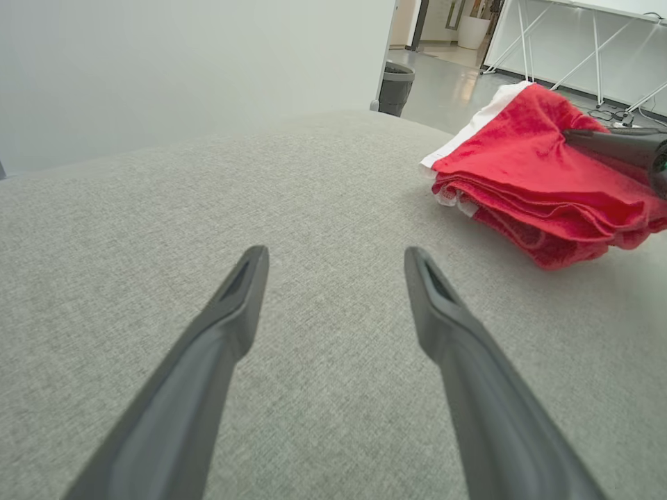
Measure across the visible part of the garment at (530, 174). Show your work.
Physical size ≈ 15.0 cm
Opposite edges: (475, 115), (604, 252)
Size in the image = √((604 − 475)² + (252 − 115)²) = 188 px
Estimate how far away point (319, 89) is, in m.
0.91
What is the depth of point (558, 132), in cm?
28.4
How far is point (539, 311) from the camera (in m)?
0.22
